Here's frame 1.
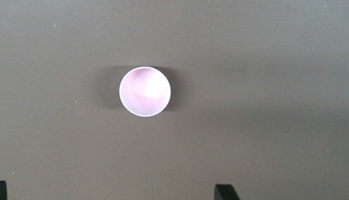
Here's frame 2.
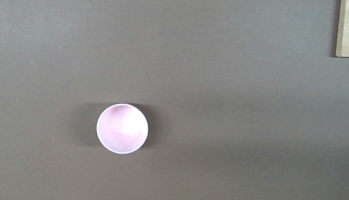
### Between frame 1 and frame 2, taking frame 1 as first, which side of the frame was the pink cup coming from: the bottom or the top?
the top

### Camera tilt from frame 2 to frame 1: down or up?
down

